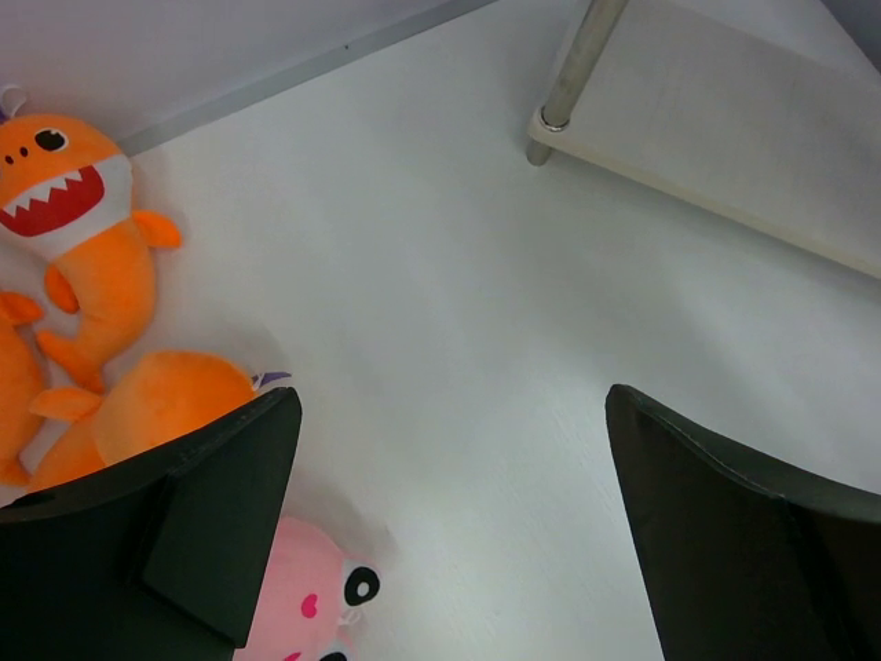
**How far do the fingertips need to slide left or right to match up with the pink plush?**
Left: 9.7 centimetres.

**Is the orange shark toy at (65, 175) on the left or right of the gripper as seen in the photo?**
Left.

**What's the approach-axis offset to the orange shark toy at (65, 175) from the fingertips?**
27.4 centimetres.

